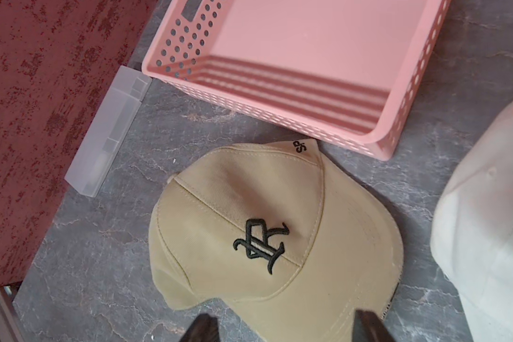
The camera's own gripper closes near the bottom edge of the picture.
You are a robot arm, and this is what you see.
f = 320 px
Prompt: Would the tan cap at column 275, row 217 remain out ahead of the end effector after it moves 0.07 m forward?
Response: yes

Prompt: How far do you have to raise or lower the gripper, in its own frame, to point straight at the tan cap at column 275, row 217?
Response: down by 0.089 m

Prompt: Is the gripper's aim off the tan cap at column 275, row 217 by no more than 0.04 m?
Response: no

